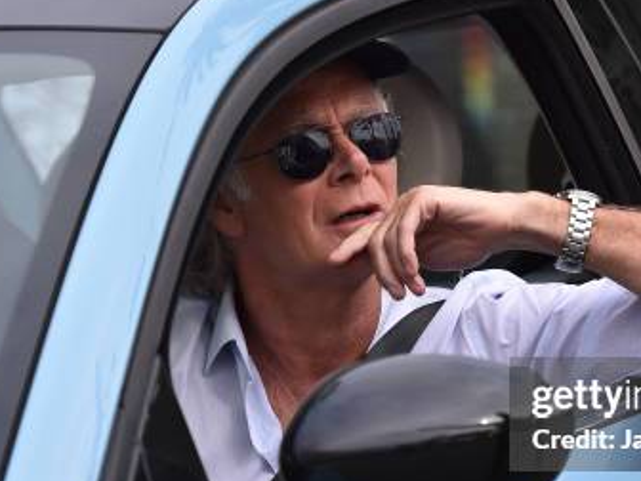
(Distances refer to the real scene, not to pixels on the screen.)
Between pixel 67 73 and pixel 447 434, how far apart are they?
854 millimetres

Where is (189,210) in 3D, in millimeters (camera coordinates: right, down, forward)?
(-118, -27, 4558)

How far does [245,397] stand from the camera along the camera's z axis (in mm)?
5700

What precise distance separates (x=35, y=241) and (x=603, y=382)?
1.19 m

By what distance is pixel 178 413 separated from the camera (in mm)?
4494

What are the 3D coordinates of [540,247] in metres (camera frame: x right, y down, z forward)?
(0.25, 0.01, 5.70)

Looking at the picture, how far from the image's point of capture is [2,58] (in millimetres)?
4949

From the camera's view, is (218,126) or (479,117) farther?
(479,117)

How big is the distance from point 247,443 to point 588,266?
459 millimetres

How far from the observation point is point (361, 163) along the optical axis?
5825 mm

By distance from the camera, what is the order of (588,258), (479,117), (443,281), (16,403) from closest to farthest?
(16,403) → (588,258) → (443,281) → (479,117)

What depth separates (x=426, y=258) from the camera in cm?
575

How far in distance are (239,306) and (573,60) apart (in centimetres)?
51

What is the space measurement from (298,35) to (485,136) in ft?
21.8

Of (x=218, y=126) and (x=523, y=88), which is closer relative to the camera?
(x=218, y=126)

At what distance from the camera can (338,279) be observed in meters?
6.08

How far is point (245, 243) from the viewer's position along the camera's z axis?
238 inches

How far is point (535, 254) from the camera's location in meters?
6.86

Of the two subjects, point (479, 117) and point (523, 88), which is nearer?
point (523, 88)

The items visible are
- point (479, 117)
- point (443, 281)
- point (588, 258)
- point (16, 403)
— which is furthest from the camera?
point (479, 117)

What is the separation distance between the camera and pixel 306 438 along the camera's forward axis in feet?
13.5

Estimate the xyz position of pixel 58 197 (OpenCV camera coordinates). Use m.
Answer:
(-0.24, -0.04, 4.59)

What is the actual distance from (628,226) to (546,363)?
0.42 m
